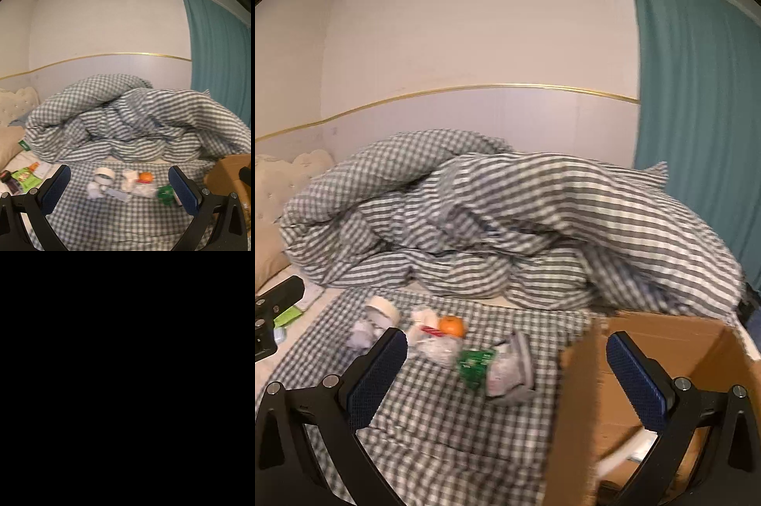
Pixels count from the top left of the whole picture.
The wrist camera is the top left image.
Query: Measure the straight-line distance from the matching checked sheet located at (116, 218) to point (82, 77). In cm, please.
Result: Approx. 135cm
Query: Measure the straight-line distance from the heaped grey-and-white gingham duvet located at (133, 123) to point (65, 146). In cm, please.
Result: Approx. 32cm
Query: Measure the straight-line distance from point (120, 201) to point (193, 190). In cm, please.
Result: Approx. 36cm
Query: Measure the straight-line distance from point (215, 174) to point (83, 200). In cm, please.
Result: Approx. 47cm
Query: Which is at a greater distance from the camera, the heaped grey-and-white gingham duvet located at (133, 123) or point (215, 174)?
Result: The heaped grey-and-white gingham duvet located at (133, 123)
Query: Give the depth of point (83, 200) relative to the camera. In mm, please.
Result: Approx. 342mm
